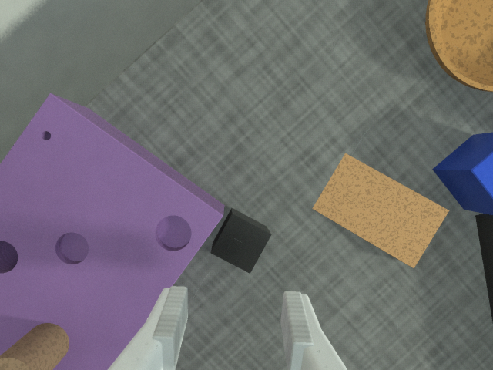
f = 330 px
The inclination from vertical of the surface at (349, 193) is 77°.
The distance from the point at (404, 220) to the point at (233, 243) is 127 mm.
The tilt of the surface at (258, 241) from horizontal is 0°.
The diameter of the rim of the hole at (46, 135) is 5 mm.
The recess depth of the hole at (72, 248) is 7 mm.
